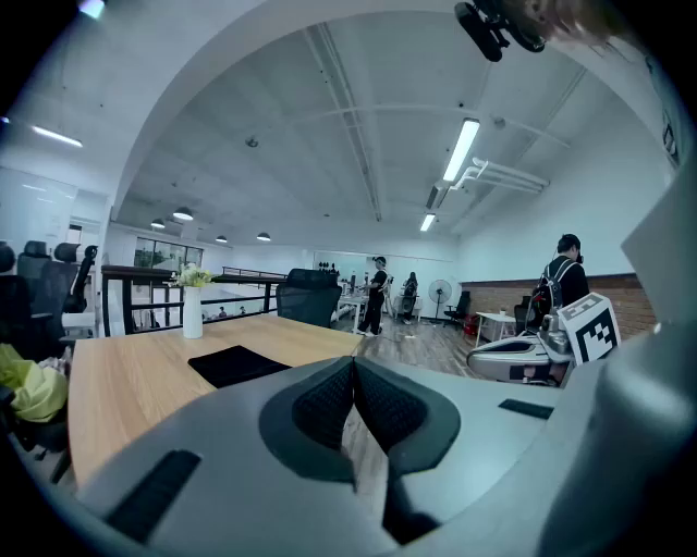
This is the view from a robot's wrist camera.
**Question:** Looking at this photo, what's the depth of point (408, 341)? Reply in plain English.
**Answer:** Roughly 3.03 meters.

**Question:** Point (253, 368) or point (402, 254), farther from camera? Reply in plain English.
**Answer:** Point (402, 254).

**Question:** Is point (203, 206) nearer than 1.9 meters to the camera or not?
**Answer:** Nope.

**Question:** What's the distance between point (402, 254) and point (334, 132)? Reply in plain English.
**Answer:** Close to 4.03 meters.

